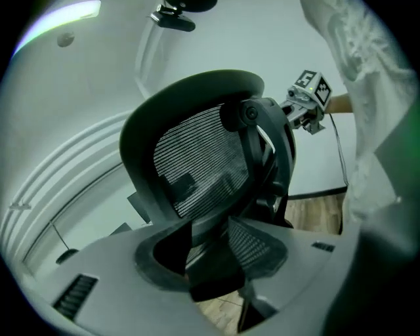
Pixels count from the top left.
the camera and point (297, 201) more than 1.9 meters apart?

no

